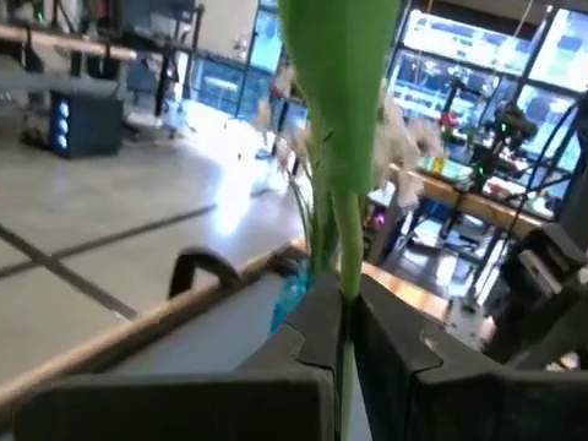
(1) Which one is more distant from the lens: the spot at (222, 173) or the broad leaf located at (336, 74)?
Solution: The spot at (222, 173) is the farther one.
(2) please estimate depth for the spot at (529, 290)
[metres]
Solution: 0.27 m from the camera.
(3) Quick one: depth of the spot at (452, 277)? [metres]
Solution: It's about 2.74 m away.
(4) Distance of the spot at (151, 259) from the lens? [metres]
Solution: Approximately 2.05 m.
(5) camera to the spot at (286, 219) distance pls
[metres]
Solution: The spot at (286, 219) sits about 3.02 m away.
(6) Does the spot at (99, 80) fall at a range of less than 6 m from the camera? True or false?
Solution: true
